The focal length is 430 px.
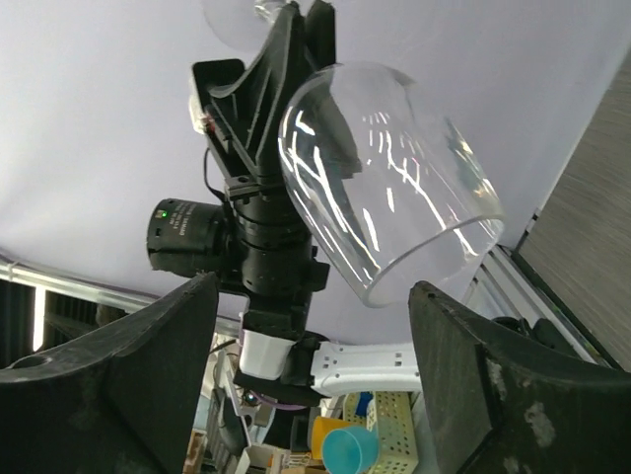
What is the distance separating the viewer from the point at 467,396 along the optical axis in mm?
85

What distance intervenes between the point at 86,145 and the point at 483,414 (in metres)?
0.75

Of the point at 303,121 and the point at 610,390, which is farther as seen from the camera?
the point at 303,121

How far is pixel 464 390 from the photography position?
8.6 cm

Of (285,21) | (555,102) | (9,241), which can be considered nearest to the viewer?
(285,21)

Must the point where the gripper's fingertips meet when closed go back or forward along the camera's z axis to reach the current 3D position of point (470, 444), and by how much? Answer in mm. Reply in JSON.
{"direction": "back", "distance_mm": 66}

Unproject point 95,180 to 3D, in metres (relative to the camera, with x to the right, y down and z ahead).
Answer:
(-0.367, -0.094, 0.710)

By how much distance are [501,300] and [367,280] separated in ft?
2.01

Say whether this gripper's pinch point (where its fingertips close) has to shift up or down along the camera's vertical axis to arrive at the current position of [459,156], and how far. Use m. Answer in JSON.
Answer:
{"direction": "up", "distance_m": 0.045}

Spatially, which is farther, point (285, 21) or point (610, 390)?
point (285, 21)

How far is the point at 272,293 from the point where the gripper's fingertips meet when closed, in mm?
185

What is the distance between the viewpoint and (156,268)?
0.33 metres

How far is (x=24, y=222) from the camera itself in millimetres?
747

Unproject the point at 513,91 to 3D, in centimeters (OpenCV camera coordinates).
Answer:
(30.5, -22.4, 65.0)

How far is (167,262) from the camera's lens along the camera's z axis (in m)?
0.33

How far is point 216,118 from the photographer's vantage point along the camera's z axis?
277 millimetres

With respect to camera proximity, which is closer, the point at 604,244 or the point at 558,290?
the point at 604,244

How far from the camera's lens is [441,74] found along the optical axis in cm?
64.3

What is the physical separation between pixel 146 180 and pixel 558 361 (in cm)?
72.0

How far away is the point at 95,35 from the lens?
0.62 meters

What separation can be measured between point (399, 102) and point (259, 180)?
0.11 meters

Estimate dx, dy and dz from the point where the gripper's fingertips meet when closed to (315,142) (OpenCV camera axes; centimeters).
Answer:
(0.2, -5.1, 0.2)

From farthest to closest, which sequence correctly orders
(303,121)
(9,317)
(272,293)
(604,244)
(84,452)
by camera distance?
(9,317) > (604,244) > (272,293) > (303,121) > (84,452)

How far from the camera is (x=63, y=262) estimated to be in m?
0.78

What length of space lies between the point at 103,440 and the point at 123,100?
686 mm

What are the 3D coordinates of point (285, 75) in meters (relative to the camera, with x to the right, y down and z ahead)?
(-0.014, -0.076, 0.201)

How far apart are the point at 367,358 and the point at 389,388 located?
0.04 meters
